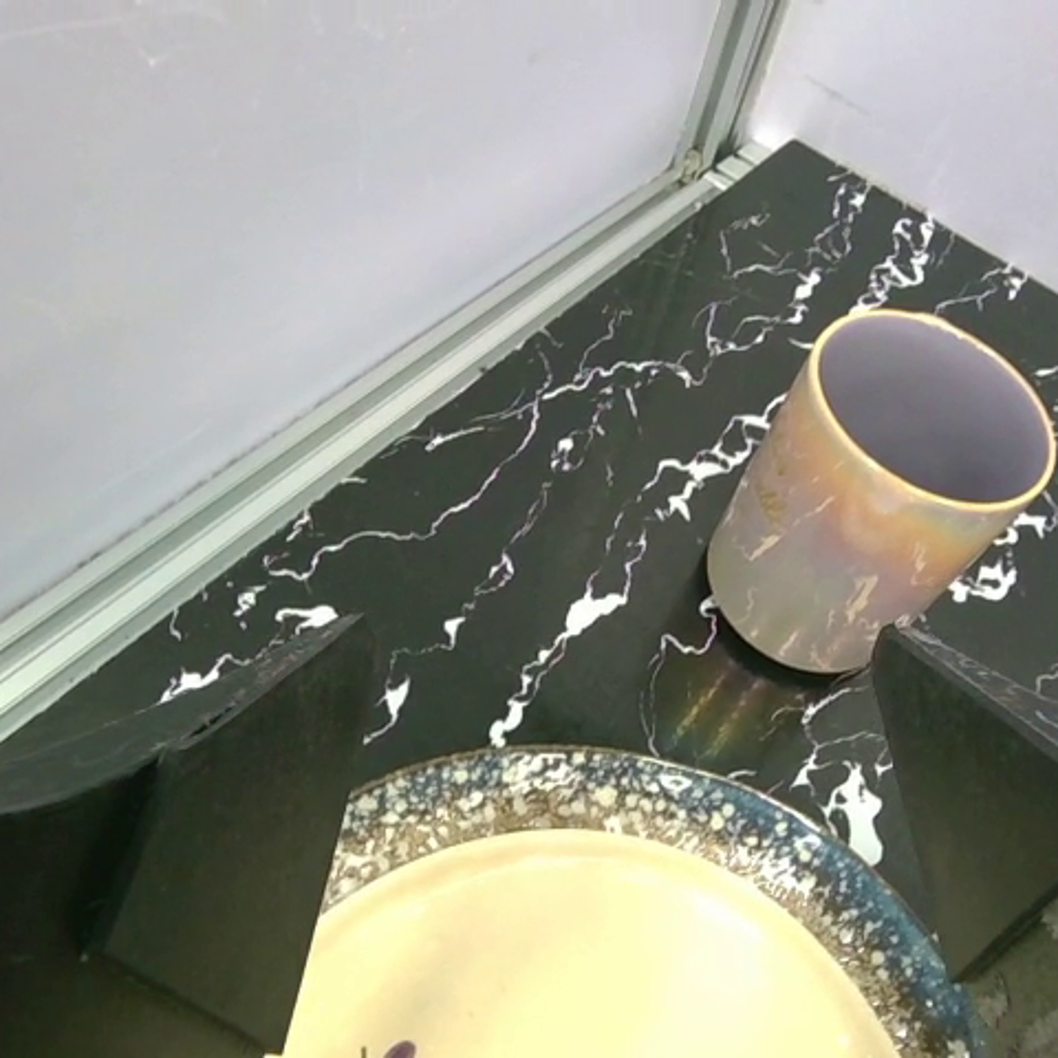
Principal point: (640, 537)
**Could you estimate the x, y, z coordinates of the mauve cup relative to the camera? I'd like them in centimetres, and the axes are x right, y down, z forward.**
(10.3, -3.5, 32.7)

